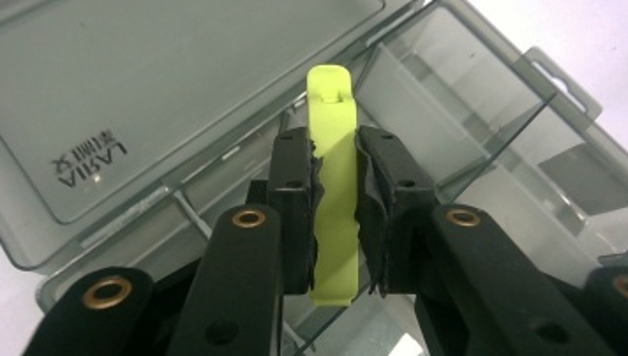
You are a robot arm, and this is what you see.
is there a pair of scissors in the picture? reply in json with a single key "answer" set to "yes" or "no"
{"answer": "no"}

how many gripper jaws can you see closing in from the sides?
there are two jaws, one on each side.

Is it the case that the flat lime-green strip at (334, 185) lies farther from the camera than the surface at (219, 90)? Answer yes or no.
No.

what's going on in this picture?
a black gripper is holding a lime-green plastic piece above a see-through grey case with divided compartments.

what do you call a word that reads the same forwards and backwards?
a palindrome

